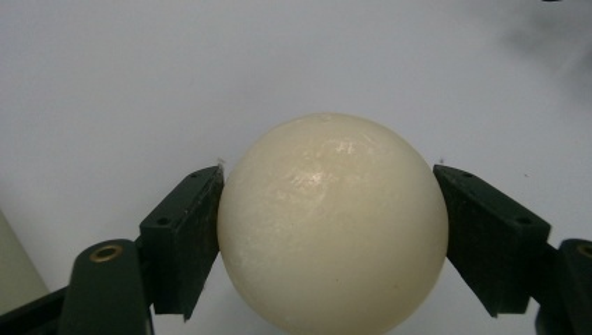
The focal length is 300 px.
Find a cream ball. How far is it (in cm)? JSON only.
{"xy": [334, 218], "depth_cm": 7.3}
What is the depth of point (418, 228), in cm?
7.6
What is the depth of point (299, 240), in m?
0.07
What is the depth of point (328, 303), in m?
0.07
